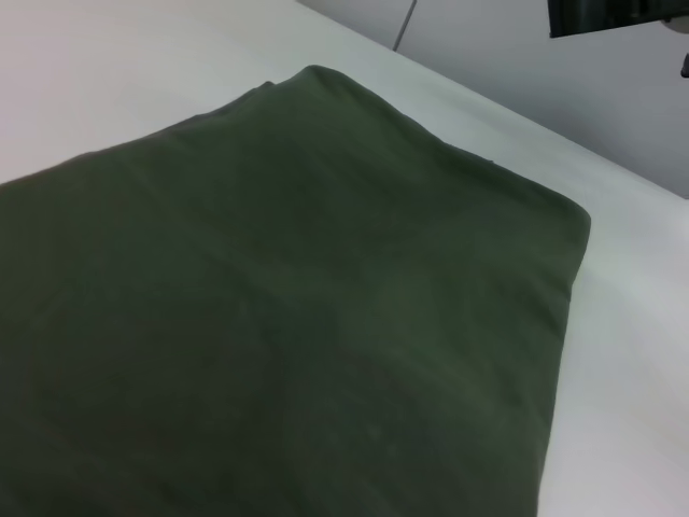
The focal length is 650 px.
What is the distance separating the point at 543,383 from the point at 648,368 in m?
0.100

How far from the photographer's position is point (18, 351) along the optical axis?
0.647 ft

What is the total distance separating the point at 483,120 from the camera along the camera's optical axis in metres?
0.660

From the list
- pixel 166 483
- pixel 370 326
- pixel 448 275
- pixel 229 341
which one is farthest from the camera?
pixel 448 275

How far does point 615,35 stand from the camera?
0.726 meters

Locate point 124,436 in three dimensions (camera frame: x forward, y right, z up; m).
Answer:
(0.187, -0.060, -0.049)

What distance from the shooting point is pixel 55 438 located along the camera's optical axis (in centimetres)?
17.9

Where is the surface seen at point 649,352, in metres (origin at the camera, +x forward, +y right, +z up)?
(0.372, 0.175, -0.050)

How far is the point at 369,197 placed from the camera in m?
0.358

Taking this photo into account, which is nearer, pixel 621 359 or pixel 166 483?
pixel 166 483

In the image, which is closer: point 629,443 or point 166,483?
point 166,483

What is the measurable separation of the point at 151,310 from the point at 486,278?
0.593ft

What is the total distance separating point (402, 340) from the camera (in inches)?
10.54

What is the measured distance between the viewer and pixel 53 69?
0.383 metres

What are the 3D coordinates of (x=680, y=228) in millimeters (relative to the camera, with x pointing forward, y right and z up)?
(602, 312, 31)

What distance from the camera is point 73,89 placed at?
371 millimetres

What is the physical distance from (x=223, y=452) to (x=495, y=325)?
15.9 centimetres

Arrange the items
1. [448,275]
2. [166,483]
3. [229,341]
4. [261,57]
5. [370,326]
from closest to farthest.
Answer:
1. [166,483]
2. [229,341]
3. [370,326]
4. [448,275]
5. [261,57]

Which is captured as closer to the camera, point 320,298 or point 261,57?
point 320,298

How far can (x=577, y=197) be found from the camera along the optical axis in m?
0.562

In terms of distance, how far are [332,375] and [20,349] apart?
10.1cm

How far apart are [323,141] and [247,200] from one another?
0.093 meters
